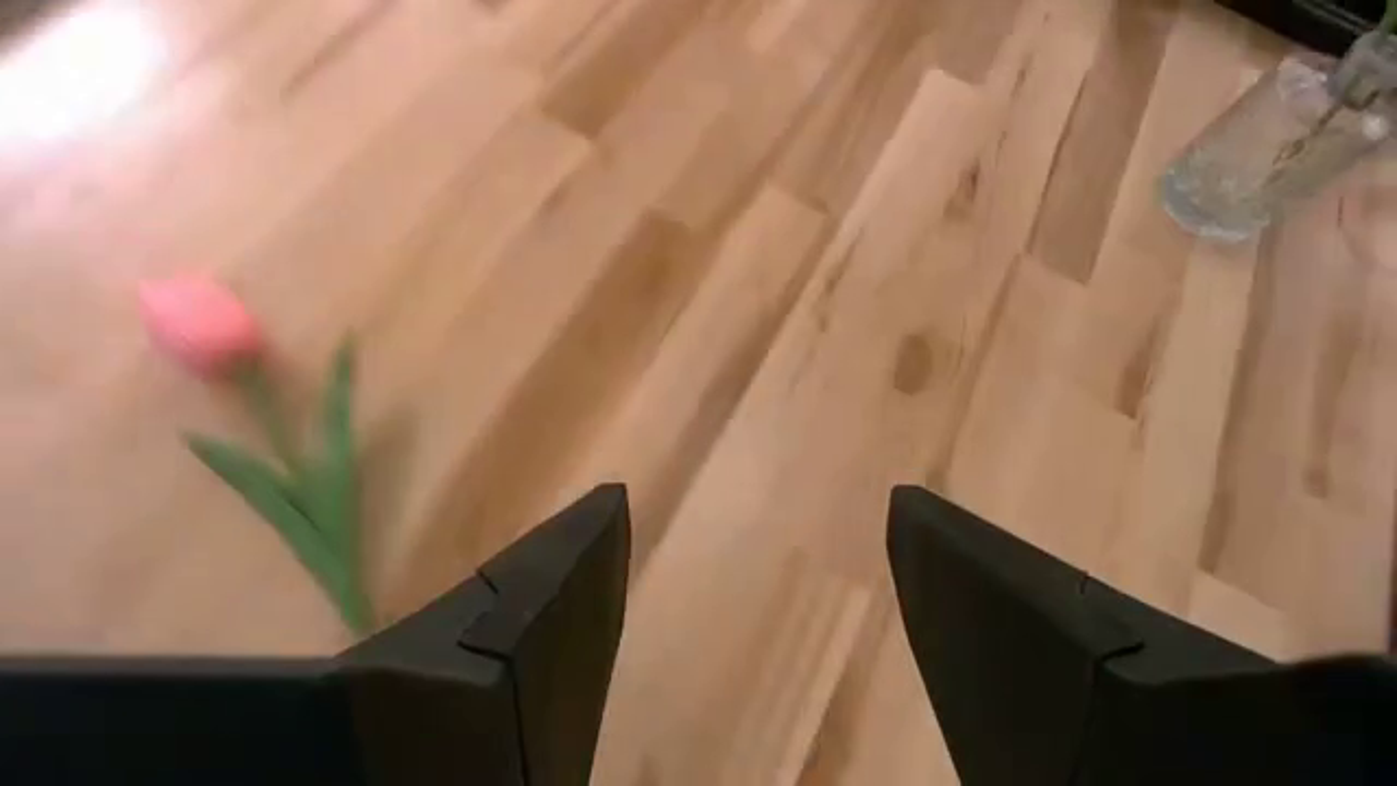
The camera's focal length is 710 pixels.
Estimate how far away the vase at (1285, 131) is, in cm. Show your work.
True size: about 6.4 cm
Opposite edges: (1251, 85), (1325, 185)
Apparent size = sqrt((1325 - 1251)^2 + (185 - 85)^2) = 124 px
Depth = focal length * true size / apparent size = 710 * 6.4 / 124 = 36.6 cm
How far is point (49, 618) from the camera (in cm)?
24.1
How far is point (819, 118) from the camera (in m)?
0.394
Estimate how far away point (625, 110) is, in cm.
37.4
